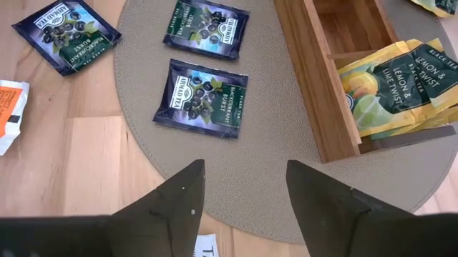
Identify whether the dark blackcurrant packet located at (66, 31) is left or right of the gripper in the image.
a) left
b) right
a
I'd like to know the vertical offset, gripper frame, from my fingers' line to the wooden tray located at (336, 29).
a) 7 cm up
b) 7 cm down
a
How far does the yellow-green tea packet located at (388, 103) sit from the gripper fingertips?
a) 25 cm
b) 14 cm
b
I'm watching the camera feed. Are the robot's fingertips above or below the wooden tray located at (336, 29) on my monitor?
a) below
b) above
a
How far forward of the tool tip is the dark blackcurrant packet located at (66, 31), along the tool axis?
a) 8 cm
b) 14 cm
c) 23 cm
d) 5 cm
b
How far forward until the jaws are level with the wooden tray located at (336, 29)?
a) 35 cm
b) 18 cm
b
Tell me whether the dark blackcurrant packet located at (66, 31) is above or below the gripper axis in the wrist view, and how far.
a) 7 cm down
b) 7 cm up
b
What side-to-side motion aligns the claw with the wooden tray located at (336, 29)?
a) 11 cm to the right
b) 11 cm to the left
a
